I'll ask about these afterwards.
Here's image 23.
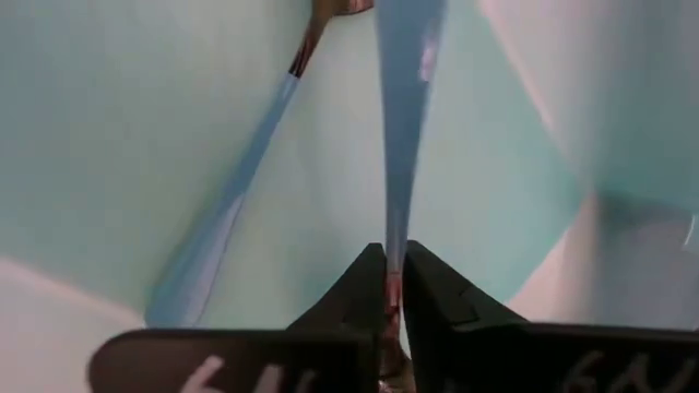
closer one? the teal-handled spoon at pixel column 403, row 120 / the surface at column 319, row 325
The surface at column 319, row 325
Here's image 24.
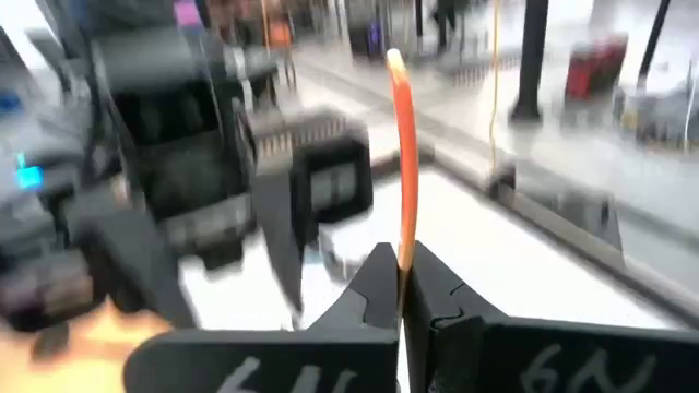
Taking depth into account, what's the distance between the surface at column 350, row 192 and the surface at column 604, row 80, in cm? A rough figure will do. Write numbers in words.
Three hundred forty-one centimetres
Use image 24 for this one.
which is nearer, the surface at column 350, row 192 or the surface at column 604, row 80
The surface at column 350, row 192
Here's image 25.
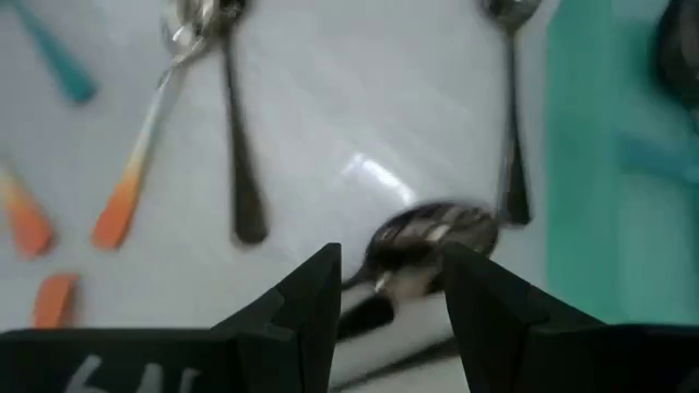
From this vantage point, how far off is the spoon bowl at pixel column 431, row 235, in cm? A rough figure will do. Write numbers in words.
Sixteen centimetres
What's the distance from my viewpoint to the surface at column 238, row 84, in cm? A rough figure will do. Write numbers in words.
Twenty-one centimetres
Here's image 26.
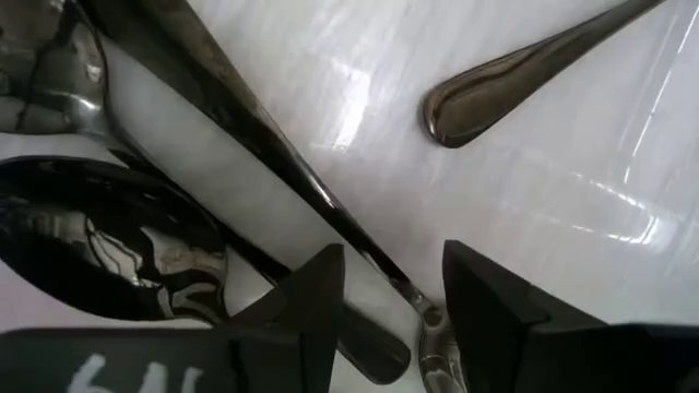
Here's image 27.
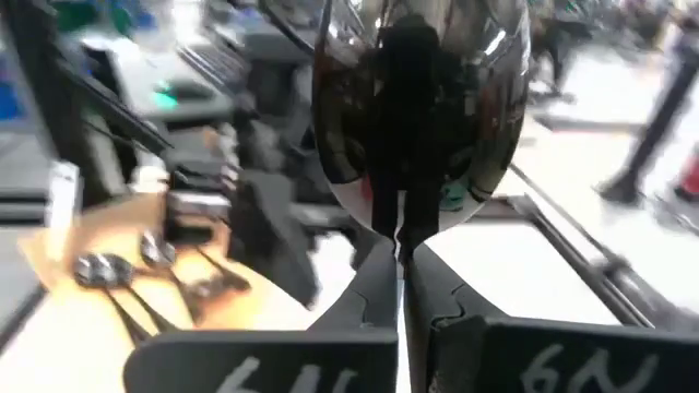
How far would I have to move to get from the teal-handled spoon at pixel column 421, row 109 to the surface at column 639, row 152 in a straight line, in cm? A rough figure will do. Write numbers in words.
Three hundred four centimetres
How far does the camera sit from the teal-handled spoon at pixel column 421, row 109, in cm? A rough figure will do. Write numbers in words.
Eight centimetres
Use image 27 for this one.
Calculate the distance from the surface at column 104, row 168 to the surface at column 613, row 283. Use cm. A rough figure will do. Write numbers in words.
Seventy-six centimetres
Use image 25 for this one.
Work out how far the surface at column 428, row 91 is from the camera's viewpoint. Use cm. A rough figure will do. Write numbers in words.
Twenty centimetres
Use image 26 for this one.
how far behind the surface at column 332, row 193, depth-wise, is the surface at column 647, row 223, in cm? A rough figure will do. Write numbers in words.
Four centimetres
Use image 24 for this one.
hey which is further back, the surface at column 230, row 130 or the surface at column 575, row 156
The surface at column 575, row 156
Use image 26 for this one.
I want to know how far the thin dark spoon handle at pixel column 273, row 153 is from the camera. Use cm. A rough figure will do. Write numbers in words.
Eight centimetres
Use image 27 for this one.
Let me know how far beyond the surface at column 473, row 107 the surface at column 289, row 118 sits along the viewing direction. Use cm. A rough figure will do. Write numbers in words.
Nineteen centimetres
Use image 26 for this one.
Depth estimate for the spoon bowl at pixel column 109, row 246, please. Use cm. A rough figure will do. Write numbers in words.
Seven centimetres
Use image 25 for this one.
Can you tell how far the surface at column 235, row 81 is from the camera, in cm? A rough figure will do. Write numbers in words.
Twenty-one centimetres
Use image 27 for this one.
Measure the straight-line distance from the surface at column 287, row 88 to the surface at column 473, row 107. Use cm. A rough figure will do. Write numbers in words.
Twenty-one centimetres
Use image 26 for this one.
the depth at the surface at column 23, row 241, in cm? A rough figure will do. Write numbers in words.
Seven centimetres
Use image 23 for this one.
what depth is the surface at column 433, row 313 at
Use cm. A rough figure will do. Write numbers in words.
Seven centimetres
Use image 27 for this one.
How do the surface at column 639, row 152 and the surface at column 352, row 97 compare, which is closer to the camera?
The surface at column 352, row 97
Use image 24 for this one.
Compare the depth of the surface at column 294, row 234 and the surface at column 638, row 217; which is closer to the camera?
The surface at column 294, row 234
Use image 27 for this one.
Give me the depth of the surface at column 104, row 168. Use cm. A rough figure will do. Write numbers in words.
Fifty centimetres
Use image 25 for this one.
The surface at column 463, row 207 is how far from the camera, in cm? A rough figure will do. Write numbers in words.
Sixteen centimetres
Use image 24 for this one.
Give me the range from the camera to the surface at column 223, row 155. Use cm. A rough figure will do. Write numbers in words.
Nineteen centimetres
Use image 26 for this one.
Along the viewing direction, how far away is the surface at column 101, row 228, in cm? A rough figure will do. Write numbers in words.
Seven centimetres
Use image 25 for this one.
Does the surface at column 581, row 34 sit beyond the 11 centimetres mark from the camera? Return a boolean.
True
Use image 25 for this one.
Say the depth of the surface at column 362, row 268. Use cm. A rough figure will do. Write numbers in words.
Eighteen centimetres
